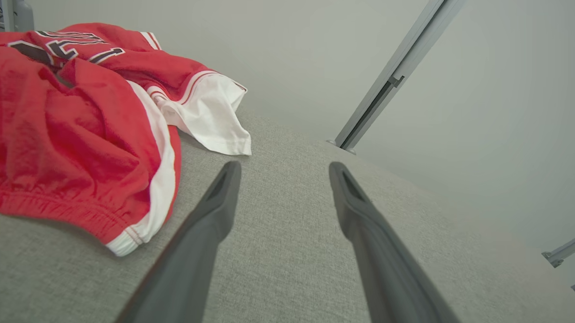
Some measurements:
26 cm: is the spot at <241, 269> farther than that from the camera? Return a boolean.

False

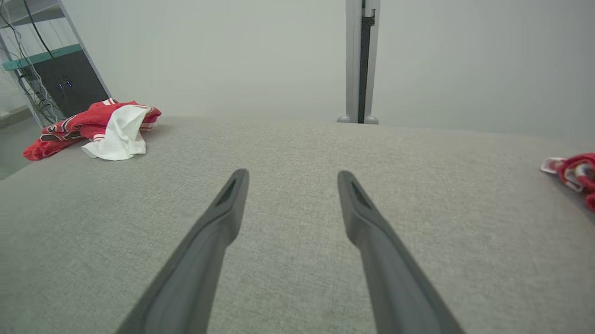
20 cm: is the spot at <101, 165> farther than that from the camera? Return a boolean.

True

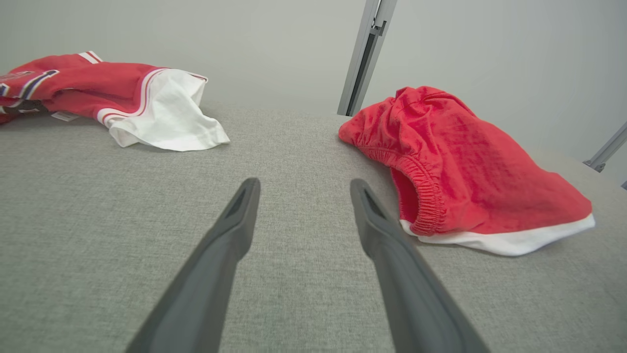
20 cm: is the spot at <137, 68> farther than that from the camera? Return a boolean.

True

